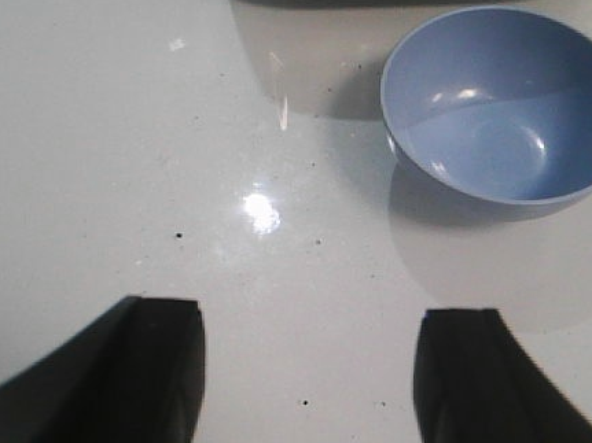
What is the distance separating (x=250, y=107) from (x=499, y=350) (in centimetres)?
34.3

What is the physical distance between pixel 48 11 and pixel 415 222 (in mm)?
296

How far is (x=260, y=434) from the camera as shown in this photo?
327 millimetres

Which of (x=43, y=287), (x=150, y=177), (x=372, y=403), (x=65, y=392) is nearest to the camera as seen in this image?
(x=65, y=392)

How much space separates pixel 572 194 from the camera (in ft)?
1.047

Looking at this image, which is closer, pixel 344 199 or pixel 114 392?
pixel 114 392

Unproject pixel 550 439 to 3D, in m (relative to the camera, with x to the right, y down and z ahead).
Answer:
(0.031, 0.026, 0.082)

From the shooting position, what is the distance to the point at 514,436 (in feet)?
0.273

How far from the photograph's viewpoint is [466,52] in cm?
40.0

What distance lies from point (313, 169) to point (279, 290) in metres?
0.081

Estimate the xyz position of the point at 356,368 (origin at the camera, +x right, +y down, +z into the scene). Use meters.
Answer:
(0.030, 0.074, 0.341)

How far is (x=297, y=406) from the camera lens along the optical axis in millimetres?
333

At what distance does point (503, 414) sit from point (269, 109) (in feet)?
1.160

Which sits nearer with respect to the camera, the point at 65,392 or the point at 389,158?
the point at 65,392

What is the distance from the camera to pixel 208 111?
1.395 ft

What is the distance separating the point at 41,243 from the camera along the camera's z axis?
382 millimetres

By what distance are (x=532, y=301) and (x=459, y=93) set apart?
13.8 centimetres

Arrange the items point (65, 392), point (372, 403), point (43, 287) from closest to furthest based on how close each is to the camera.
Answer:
1. point (65, 392)
2. point (372, 403)
3. point (43, 287)

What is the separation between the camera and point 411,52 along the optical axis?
38.3 cm

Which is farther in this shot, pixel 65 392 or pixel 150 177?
pixel 150 177

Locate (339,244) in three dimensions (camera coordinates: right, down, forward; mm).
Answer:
(25, 13, 376)

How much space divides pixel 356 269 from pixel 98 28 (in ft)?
0.823

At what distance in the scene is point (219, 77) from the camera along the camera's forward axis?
0.439 meters
